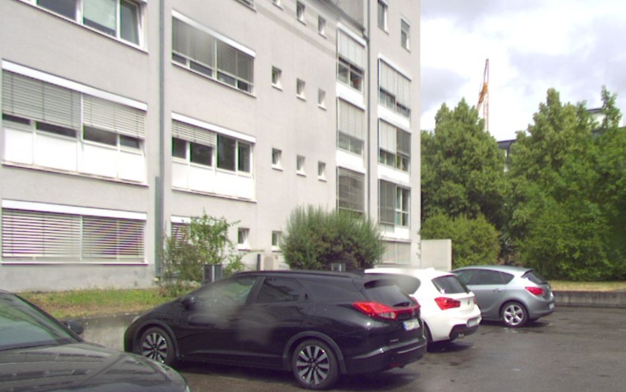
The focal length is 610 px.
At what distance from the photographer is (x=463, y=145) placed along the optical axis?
44494 millimetres

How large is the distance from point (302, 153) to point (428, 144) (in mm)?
22089

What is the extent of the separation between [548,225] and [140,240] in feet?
59.1

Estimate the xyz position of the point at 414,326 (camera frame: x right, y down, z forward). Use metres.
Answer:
(1.30, 1.60, 7.60)

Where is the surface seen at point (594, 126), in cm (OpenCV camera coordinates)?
(1383, -333, 2939)

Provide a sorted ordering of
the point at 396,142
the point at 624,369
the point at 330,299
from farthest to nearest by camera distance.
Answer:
the point at 396,142 → the point at 624,369 → the point at 330,299

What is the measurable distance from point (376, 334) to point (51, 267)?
1075cm

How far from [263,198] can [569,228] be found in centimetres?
1402

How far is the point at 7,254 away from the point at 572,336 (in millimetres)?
12773

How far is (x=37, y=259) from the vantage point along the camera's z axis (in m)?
15.3

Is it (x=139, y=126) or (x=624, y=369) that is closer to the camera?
(x=624, y=369)

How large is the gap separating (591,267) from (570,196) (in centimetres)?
420

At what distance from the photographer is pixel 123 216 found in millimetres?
17504

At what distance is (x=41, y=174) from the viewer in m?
15.5

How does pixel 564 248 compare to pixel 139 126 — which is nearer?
pixel 139 126

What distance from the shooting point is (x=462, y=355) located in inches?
395

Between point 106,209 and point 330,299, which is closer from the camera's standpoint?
point 330,299

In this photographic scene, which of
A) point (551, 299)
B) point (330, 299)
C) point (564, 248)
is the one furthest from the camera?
point (564, 248)

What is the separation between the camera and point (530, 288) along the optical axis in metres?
14.3

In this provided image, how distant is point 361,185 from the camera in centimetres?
3023

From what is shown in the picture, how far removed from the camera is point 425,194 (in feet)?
144

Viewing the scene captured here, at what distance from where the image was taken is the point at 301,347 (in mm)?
7582

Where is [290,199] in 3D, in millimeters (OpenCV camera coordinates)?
(-823, 151, 24674)
